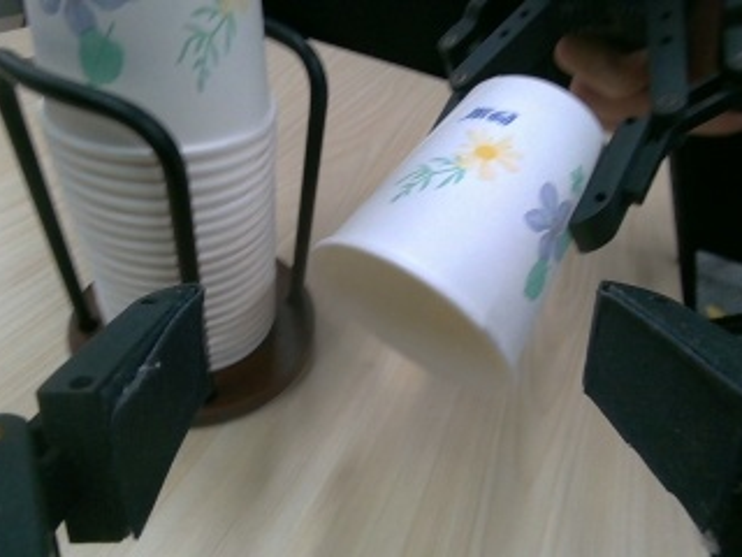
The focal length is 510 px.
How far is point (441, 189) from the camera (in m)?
0.132
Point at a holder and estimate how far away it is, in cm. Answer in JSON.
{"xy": [256, 377], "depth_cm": 20.8}
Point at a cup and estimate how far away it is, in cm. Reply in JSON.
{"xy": [434, 268], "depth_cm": 11.9}
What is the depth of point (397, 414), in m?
0.219
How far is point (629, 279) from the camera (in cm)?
32.1
